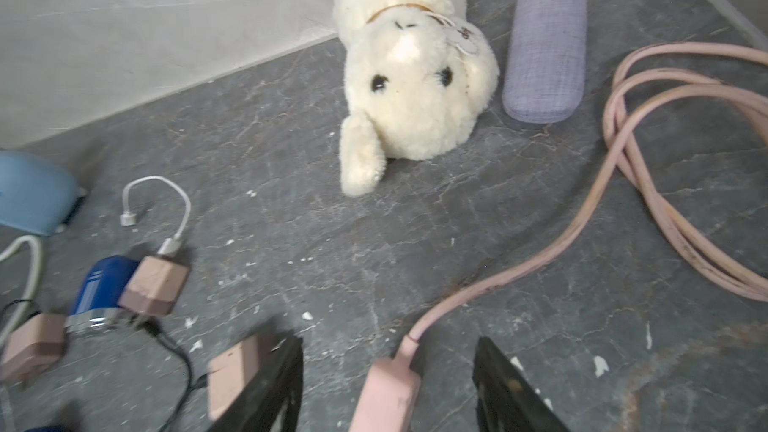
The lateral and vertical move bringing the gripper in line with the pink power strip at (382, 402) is 6 mm to the left and 87 mm down.
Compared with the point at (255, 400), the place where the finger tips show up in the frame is higher.
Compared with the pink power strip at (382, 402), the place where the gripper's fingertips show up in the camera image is higher.
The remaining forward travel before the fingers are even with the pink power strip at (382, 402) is 31 mm.
